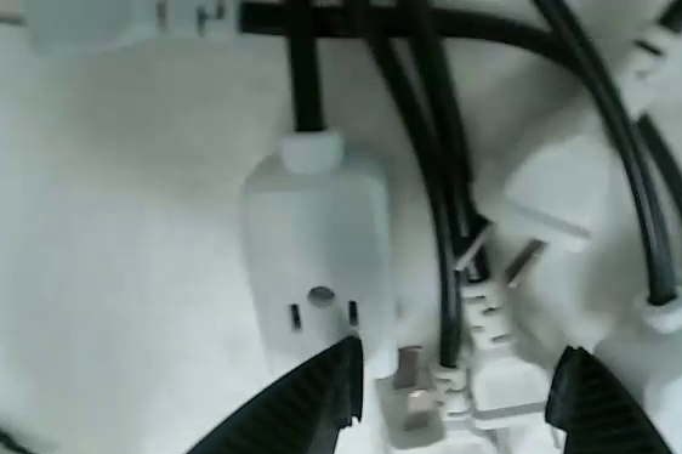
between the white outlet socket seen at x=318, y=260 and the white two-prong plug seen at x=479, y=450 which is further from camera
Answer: The white two-prong plug.
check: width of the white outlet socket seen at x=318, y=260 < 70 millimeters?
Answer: Yes.
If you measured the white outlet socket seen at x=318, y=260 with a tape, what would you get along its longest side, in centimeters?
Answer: Approx. 4.6 centimeters.
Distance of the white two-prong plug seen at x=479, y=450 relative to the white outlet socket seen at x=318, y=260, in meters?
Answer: Approx. 0.069 meters.
